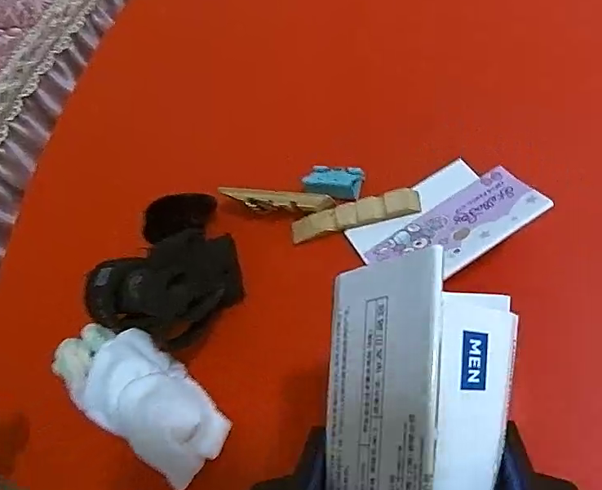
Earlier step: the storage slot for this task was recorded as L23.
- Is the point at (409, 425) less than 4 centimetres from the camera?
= No
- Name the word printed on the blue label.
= MEN
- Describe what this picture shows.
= A white box with printed text is held at the bottom of the view over a red surface scattered with small items, including a white cloth bundle, dark objects, tan pieces and a small blue object.
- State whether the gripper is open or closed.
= The gripper is closed around a white box.
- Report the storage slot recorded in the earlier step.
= L23
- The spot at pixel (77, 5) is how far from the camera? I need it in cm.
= 45.7
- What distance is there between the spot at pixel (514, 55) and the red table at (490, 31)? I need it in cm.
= 2.7
